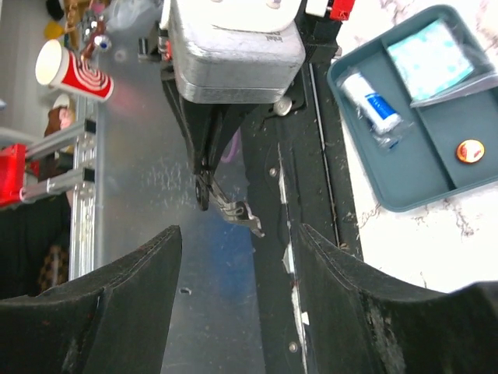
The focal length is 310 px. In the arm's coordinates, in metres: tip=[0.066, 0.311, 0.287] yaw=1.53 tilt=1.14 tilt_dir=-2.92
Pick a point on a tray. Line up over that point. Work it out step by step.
Tray: pixel (419, 173)
Spot straight below the gripper: (355, 241)
Error right in the picture ≈ 0.082 m
Error up in the picture ≈ 0.077 m
Picture right, in the arm's axes = (cos(yaw), sin(yaw)) = (cos(1.53), sin(1.53)) = (0.041, 0.999)
Picture up, in the arm's axes = (-sin(yaw), cos(yaw)) = (-0.999, 0.041)
Move = error right × picture right + error up × picture up = 0.082 × (0.041, 0.999) + 0.077 × (-0.999, 0.041) = (-0.074, 0.085) m
Goal = tip + move = (0.066, 0.311) + (-0.074, 0.085) = (-0.008, 0.396) m
Distance to move = √((-0.074)² + 0.085²) = 0.113 m
Lined up to begin with (within 0.02 m)? 0.113 ≥ 0.02, so no
